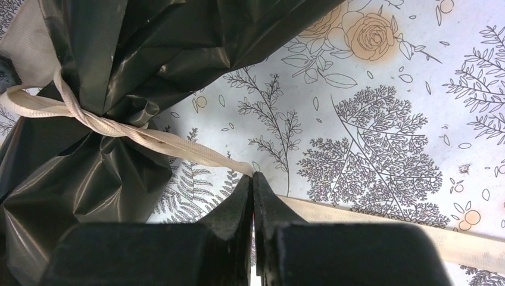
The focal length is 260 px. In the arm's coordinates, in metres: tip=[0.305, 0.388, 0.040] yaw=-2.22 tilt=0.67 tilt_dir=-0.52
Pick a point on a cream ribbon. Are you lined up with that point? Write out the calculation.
Cream ribbon: pixel (32, 106)
Spot straight below the gripper: (258, 162)
Error right in the image ≈ -0.087 m
Error up in the image ≈ 0.044 m
Image right, in the arm's axes = (cos(yaw), sin(yaw)) = (cos(-2.22), sin(-2.22)) = (-0.605, -0.797)
Image up, in the arm's axes = (-sin(yaw), cos(yaw)) = (0.797, -0.605)
Move = error right × image right + error up × image up = -0.087 × (-0.605, -0.797) + 0.044 × (0.797, -0.605) = (0.088, 0.043) m
Target = tip + move = (0.305, 0.388) + (0.088, 0.043) = (0.393, 0.431) m
Length of the move = √(0.088² + 0.043²) = 0.098 m
Lined up (within 0.02 m)? 0.098 ≥ 0.02, so no
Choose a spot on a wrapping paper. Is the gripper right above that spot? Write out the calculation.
Wrapping paper: pixel (79, 177)
Spot straight below the gripper: (258, 162)
Error right in the image ≈ -0.087 m
Error up in the image ≈ 0.007 m (measured parallel to the ground, though from here the point appears below the landing spot)
Image right, in the arm's axes = (cos(yaw), sin(yaw)) = (cos(-2.22), sin(-2.22)) = (-0.605, -0.797)
Image up, in the arm's axes = (-sin(yaw), cos(yaw)) = (0.797, -0.605)
Move = error right × image right + error up × image up = -0.087 × (-0.605, -0.797) + 0.007 × (0.797, -0.605) = (0.058, 0.065) m
Target = tip + move = (0.305, 0.388) + (0.058, 0.065) = (0.363, 0.453) m
Length of the move = √(0.058² + 0.065²) = 0.087 m
Lined up (within 0.02 m)? 0.087 ≥ 0.02, so no
